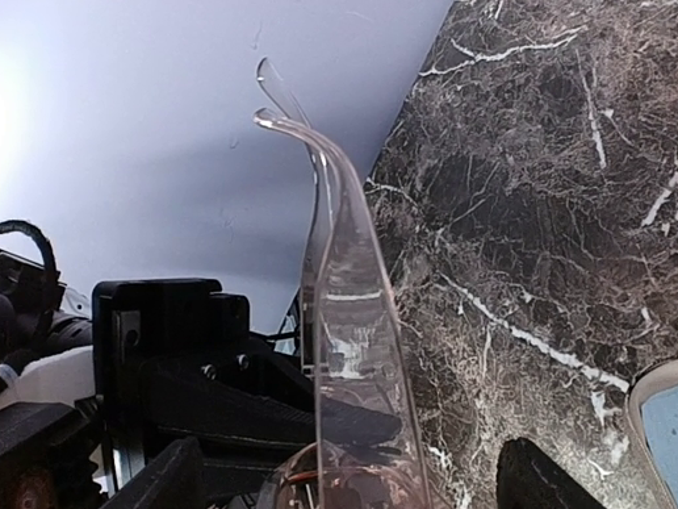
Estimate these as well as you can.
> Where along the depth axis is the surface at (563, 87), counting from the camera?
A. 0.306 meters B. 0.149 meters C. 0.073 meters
A
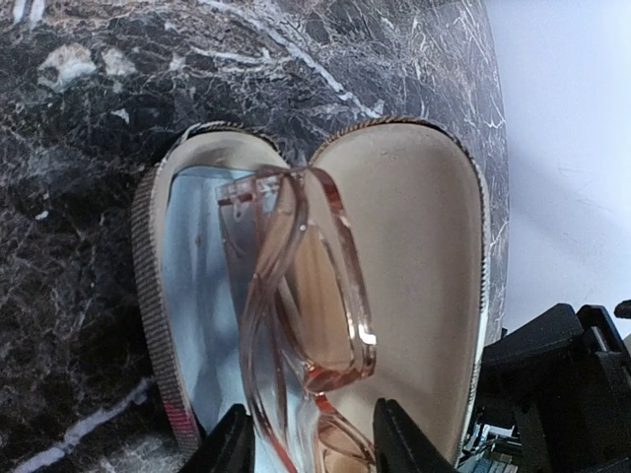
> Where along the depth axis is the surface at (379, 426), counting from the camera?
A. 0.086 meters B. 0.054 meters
A
